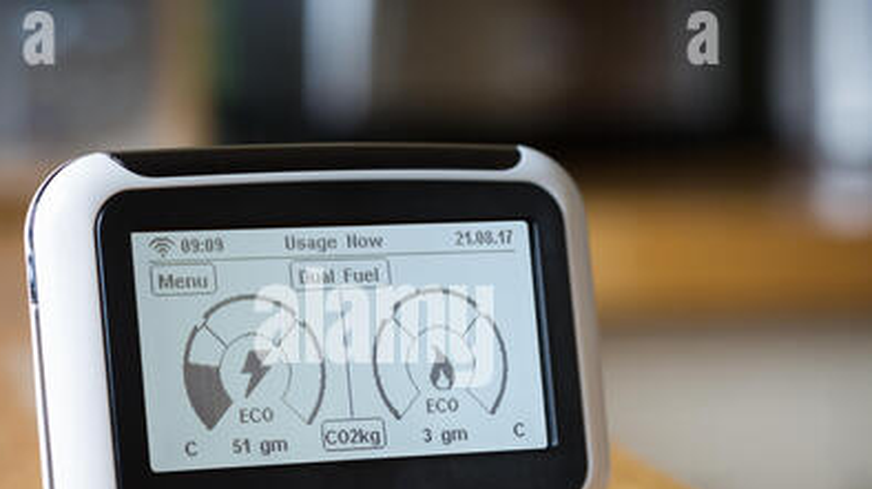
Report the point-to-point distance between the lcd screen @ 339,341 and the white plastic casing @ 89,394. Roughly 5.8 cm.
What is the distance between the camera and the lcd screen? About 49.9 cm from the camera.
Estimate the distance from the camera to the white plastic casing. Its depth is about 47.7 cm.
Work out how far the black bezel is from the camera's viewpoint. Close to 49.4 cm.
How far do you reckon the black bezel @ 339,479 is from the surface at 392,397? 2.3 cm
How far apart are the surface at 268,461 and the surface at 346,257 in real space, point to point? It comes to 4.9 cm.
